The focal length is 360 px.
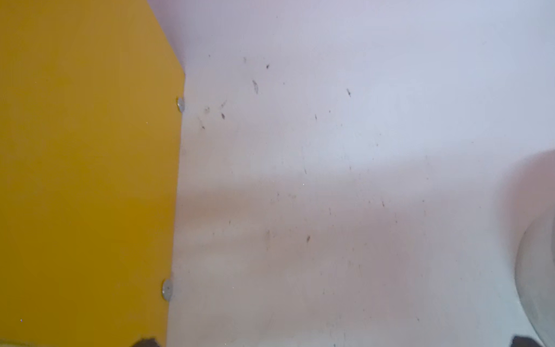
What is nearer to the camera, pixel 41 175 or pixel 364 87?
pixel 41 175

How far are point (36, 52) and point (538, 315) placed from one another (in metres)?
0.249

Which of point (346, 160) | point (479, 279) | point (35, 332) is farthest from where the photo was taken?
point (346, 160)

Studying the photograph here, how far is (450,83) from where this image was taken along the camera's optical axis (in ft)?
0.863

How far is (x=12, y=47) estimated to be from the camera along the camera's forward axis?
0.459ft

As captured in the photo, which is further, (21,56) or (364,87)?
(364,87)

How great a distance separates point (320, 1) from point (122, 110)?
0.209 m

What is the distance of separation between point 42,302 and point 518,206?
24.1cm

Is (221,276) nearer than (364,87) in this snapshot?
Yes

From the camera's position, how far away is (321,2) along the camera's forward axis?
0.330 m

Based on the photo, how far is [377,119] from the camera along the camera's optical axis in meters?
0.259

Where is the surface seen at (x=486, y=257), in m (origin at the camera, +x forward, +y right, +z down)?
(0.202, 0.125, 0.047)

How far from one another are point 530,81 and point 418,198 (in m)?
0.135

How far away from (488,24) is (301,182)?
212mm

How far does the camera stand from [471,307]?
0.632ft

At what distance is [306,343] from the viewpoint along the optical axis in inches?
7.98

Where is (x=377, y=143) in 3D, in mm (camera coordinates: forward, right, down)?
(250, 72, -20)

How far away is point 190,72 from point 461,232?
237mm

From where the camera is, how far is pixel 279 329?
0.685ft

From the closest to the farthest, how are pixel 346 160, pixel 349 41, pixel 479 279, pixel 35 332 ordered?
pixel 35 332, pixel 479 279, pixel 346 160, pixel 349 41

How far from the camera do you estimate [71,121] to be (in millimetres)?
166

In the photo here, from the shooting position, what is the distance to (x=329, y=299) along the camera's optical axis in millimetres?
211

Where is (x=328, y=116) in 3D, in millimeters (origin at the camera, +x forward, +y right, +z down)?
(267, 39, -40)
